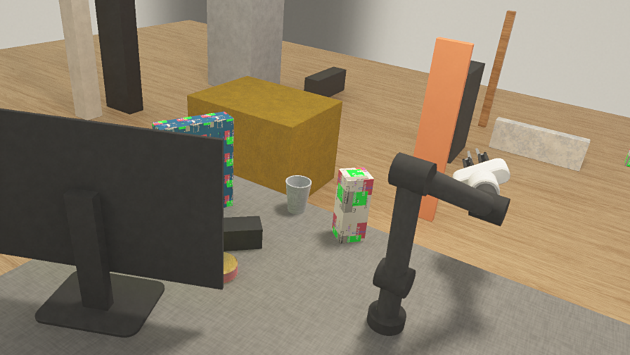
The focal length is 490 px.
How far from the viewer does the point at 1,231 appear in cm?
100.2

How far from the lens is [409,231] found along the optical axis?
92.9cm

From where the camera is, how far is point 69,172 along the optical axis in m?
0.91

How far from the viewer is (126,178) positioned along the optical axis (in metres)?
0.90

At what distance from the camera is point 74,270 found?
1143 mm

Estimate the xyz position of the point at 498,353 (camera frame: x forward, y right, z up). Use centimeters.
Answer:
(102.6, 38.3, -36.6)

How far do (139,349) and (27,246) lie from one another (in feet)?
1.05

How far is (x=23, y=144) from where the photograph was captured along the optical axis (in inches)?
35.39

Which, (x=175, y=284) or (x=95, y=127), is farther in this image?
(x=175, y=284)

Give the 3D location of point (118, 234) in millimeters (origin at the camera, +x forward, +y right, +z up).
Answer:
(963, -385, -112)

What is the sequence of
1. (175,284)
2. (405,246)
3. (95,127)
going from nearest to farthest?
(95,127) < (405,246) < (175,284)

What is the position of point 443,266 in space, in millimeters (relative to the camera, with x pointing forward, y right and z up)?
(1276, 333, -231)

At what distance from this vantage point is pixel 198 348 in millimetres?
970

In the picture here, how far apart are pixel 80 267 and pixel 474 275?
91.8 cm

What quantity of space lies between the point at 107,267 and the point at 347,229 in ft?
1.97

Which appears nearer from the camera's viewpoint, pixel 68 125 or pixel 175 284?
pixel 68 125

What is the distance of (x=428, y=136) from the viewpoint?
8.343 feet

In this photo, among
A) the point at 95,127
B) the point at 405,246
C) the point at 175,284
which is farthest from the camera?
the point at 175,284

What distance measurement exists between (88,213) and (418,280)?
764mm

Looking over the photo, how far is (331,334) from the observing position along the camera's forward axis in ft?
3.39

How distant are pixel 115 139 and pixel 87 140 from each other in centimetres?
5.4

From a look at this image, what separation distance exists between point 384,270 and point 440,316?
218 mm

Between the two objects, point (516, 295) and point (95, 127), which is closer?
point (95, 127)
